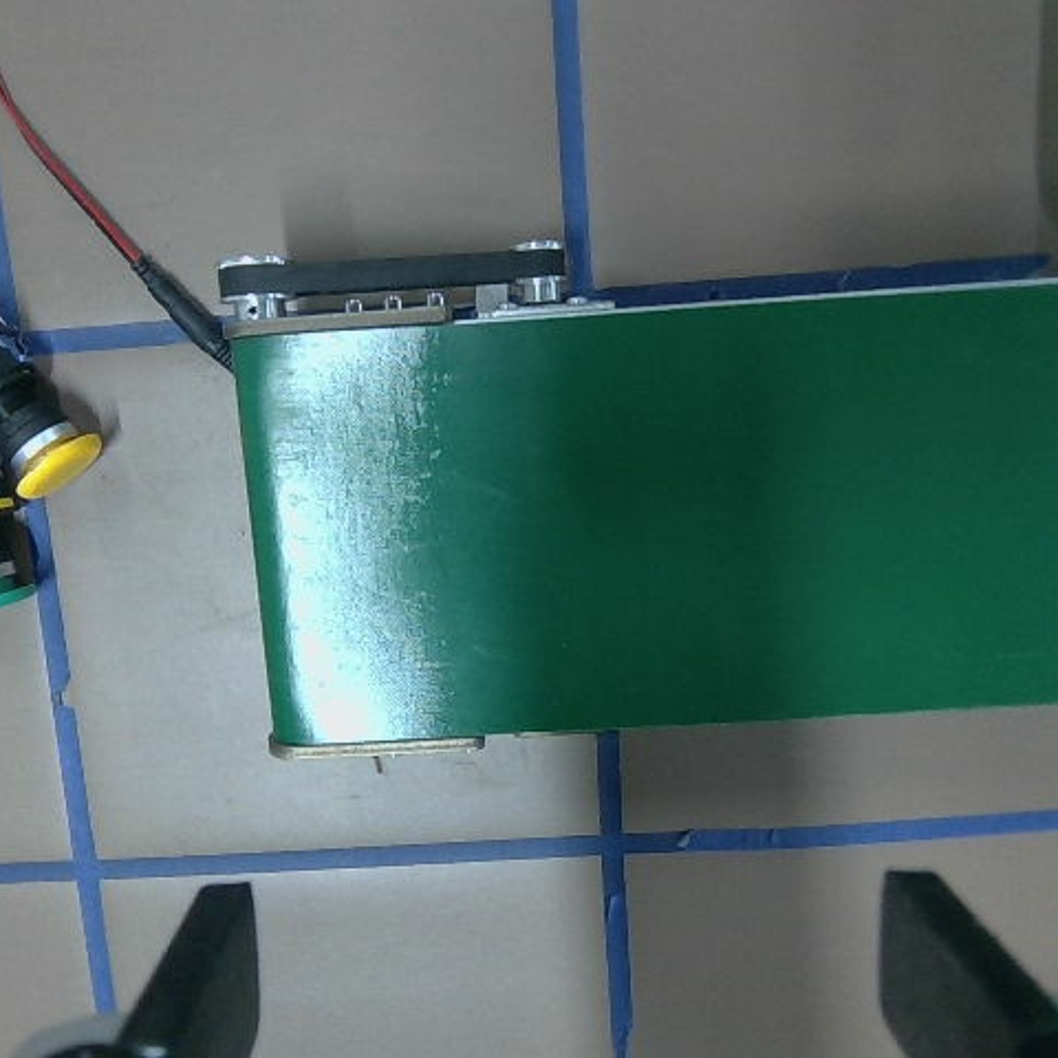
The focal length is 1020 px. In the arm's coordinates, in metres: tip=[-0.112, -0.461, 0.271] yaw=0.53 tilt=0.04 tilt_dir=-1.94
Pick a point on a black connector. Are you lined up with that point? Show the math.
Black connector: pixel (181, 307)
Spot straight below the gripper: (535, 613)
Error right in the picture: about -0.142 m
Error up in the picture: about 0.116 m
Picture right, in the arm's axes = (cos(yaw), sin(yaw)) = (cos(0.53), sin(0.53)) = (0.863, 0.506)
Picture up, in the arm's axes = (-sin(yaw), cos(yaw)) = (-0.506, 0.863)
Move = error right * picture right + error up * picture up = -0.142 * (0.863, 0.506) + 0.116 * (-0.506, 0.863) = (-0.181, 0.028) m
Target = tip + move = (-0.112, -0.461) + (-0.181, 0.028) = (-0.293, -0.433) m
Length of the move = sqrt((-0.181)^2 + 0.028^2) = 0.183 m
Lined up (within 0.02 m)? 0.183 >= 0.02, so no
